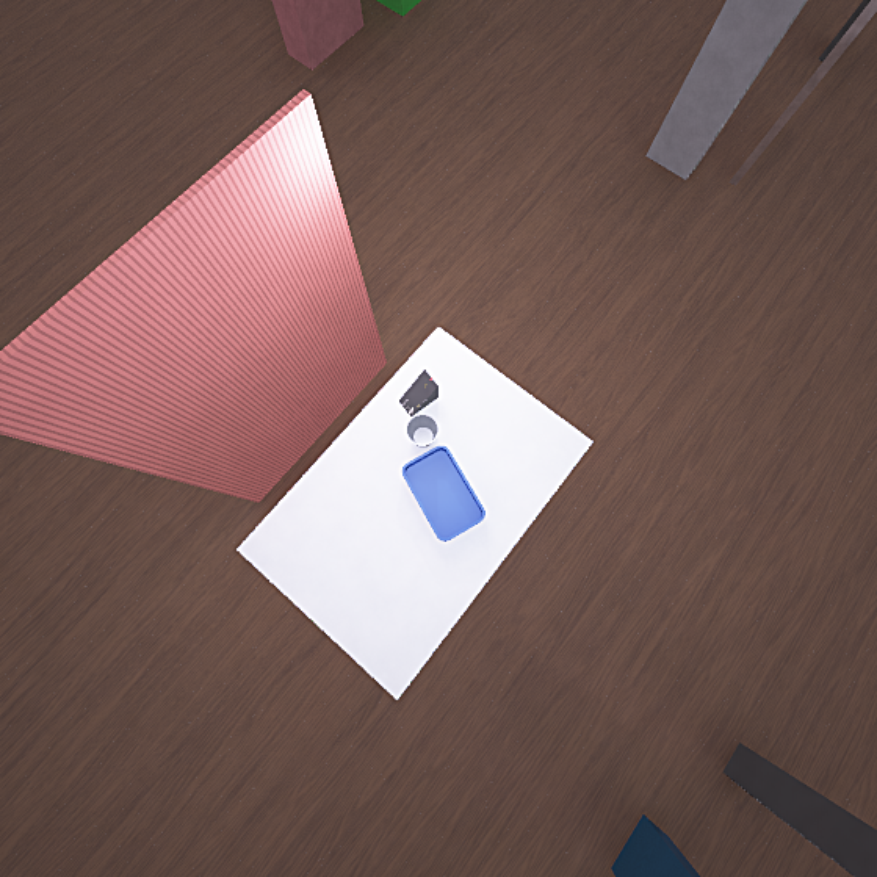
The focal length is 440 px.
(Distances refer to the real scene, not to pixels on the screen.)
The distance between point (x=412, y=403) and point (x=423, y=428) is 3.0 inches.
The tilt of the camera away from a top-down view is 14°.
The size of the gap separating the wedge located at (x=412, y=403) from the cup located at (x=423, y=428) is 1.4 inches.
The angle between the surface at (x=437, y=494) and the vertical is 90°.
